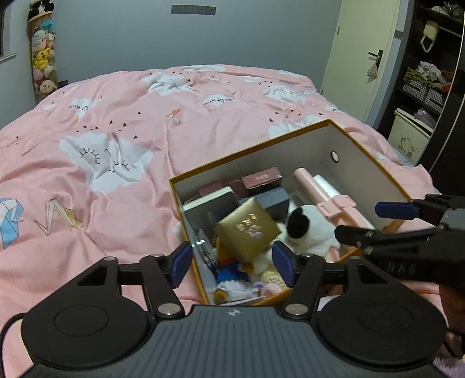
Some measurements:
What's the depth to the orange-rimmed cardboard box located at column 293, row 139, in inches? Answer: 13.9 inches
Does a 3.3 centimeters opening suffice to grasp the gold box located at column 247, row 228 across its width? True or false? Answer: false
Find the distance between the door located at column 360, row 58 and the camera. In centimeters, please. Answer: 171.8 centimeters
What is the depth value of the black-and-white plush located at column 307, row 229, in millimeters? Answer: 267 millimeters
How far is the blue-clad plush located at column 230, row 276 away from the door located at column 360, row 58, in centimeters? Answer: 256.4 centimeters
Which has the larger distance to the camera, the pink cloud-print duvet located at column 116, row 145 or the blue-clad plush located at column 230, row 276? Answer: the pink cloud-print duvet
